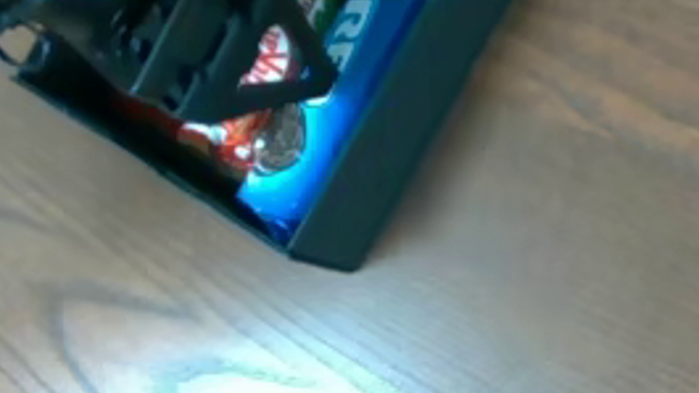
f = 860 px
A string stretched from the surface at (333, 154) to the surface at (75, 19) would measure 0.131 m.
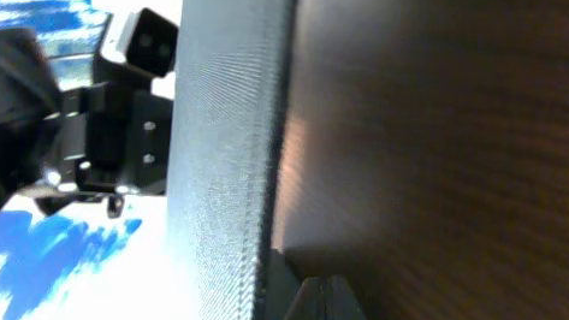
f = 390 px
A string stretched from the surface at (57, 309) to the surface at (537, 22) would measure 1.389 m.
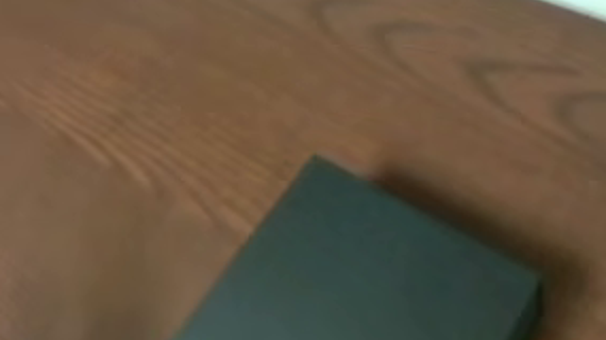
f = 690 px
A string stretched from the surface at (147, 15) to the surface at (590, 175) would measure 0.517 m.
